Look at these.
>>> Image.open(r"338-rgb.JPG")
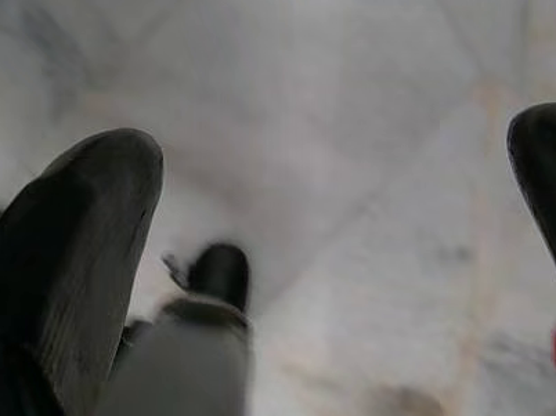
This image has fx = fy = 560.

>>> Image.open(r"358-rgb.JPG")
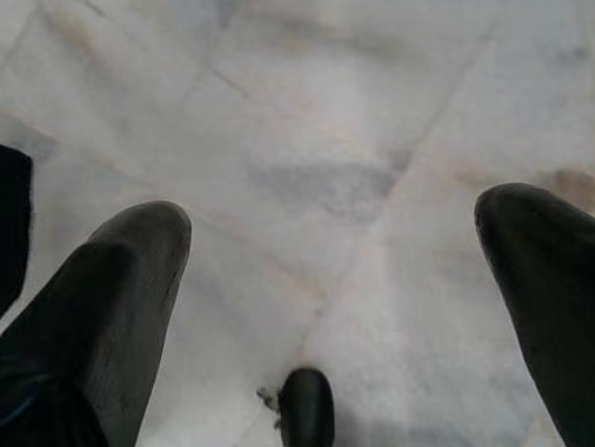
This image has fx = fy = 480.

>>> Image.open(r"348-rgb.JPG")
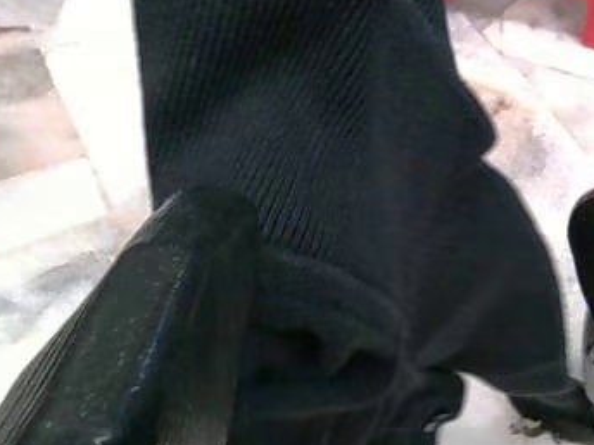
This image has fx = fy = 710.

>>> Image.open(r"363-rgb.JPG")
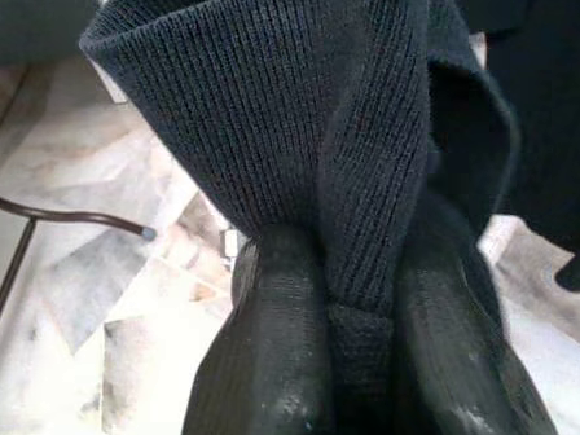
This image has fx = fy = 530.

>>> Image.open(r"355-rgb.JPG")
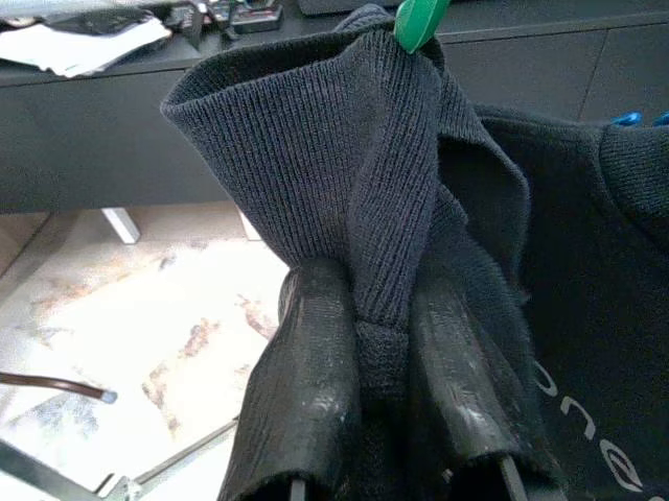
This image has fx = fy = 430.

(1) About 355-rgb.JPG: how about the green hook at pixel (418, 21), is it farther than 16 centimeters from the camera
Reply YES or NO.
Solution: NO.
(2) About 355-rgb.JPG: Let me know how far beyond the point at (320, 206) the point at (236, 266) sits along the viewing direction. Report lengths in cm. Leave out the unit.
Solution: 102.6
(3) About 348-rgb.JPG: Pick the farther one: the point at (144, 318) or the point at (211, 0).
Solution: point at (211, 0)
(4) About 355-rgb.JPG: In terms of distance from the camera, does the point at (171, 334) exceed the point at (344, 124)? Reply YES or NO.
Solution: YES.
